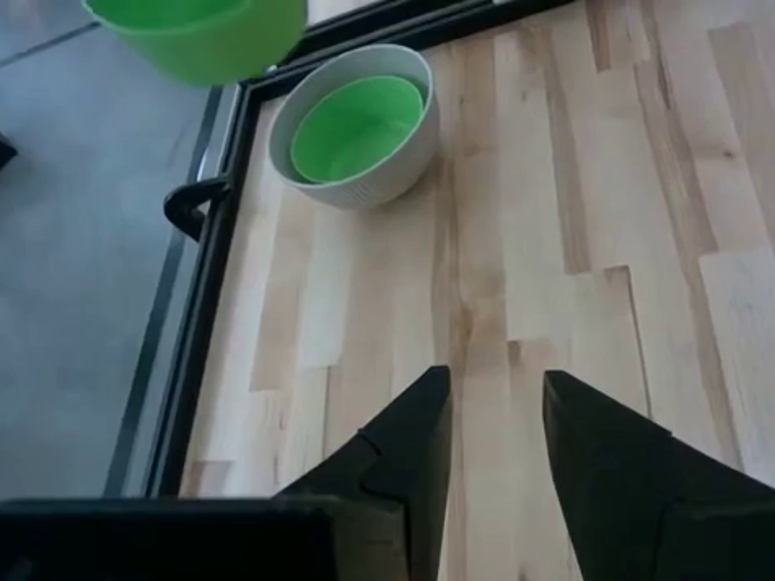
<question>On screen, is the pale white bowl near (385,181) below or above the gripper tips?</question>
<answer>above</answer>
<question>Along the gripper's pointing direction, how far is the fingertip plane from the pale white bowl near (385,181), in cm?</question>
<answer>about 31 centimetres</answer>
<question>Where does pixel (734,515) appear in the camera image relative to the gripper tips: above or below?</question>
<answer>below</answer>
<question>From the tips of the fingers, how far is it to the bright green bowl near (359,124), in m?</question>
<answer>about 0.43 metres</answer>
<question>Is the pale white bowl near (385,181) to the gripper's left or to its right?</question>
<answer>left</answer>
